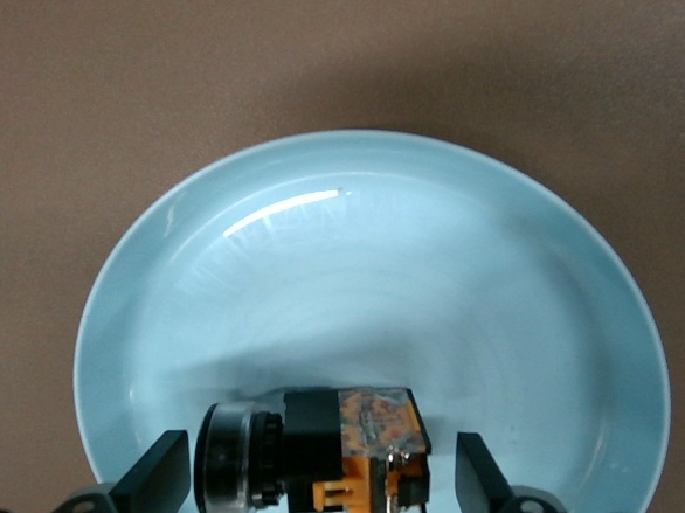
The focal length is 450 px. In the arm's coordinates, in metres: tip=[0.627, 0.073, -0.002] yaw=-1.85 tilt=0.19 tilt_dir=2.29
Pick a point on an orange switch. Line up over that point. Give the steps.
Orange switch: pixel (325, 462)
Going straight down, the gripper lands at: (322, 456)
Offset right in the image ≈ 0.007 m
Offset up in the image ≈ 0.021 m
Image right, in the arm's axes = (cos(yaw), sin(yaw)) = (cos(-1.85), sin(-1.85)) = (-0.276, -0.961)
Image up, in the arm's axes = (-sin(yaw), cos(yaw)) = (0.961, -0.276)
Move = offset right × image right + offset up × image up = 0.007 × (-0.276, -0.961) + 0.021 × (0.961, -0.276) = (0.018, -0.013) m
Target = tip + move = (0.627, 0.073) + (0.018, -0.013) = (0.645, 0.060) m
Length of the move = √(0.018² + (-0.013)²) = 0.022 m
Already lined up (within 0.02 m)? 0.022 ≥ 0.02, so no
